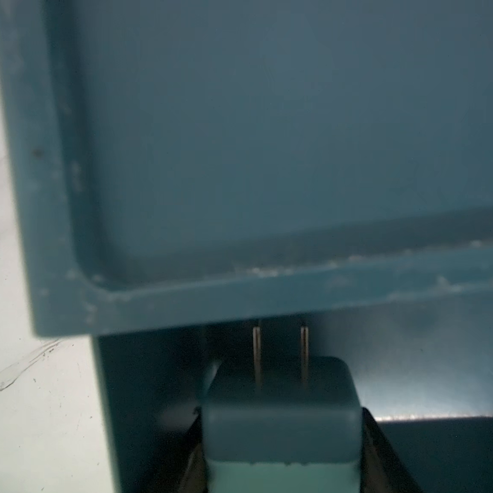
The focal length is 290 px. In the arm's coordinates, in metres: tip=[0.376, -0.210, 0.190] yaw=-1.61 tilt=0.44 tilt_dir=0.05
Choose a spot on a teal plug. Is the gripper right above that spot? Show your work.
Teal plug: at (279, 399)
Going straight down, the gripper lands at: (274, 419)
Offset right in the image ≈ 0.002 m
Offset up in the image ≈ 0.019 m
Image right, in the arm's axes = (cos(yaw), sin(yaw)) = (cos(-1.61), sin(-1.61)) = (-0.039, -0.999)
Image up, in the arm's axes = (-sin(yaw), cos(yaw)) = (0.999, -0.039)
Move = offset right × image right + offset up × image up = 0.002 × (-0.039, -0.999) + 0.019 × (0.999, -0.039) = (0.019, -0.003) m
Target = tip + move = (0.376, -0.210) + (0.019, -0.003) = (0.395, -0.213) m
Length of the move = √(0.019² + (-0.003)²) = 0.019 m
Lined up (within 0.02 m)? 0.019 < 0.02, so yes
